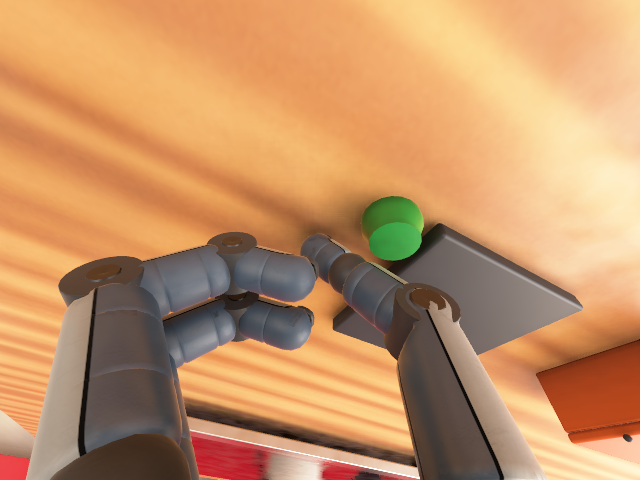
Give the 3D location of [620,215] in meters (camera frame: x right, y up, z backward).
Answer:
(0.128, 0.010, -0.110)

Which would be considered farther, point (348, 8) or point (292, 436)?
point (292, 436)

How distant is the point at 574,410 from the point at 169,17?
309 millimetres

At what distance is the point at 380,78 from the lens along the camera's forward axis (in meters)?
0.085

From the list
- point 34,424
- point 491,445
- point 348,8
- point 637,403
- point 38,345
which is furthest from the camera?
point 34,424

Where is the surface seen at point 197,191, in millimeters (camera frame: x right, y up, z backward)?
(-57, 23, -120)

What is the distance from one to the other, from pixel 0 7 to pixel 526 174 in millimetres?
189

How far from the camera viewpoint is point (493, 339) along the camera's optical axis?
163 millimetres

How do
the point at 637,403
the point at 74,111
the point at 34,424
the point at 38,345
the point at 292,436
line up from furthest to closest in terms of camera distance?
the point at 34,424 → the point at 292,436 → the point at 38,345 → the point at 637,403 → the point at 74,111

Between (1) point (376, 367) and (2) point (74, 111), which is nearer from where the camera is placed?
(2) point (74, 111)

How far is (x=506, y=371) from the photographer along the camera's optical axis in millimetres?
212

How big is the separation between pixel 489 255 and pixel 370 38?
103 mm

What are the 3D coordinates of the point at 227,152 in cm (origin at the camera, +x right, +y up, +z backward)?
(-3.8, 3.6, -10.6)

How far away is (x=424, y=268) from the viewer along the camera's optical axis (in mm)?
127

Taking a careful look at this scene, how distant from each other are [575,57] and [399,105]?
0.051 m

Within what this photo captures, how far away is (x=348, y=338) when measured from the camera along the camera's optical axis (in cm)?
19.8

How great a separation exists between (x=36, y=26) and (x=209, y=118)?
5.6 centimetres

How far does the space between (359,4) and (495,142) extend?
6.5 centimetres

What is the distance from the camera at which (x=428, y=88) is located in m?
0.085

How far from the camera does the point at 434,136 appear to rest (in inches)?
3.75

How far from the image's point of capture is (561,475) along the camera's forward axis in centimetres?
44.6

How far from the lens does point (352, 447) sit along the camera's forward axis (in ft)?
1.435

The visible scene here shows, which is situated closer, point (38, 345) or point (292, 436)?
point (38, 345)
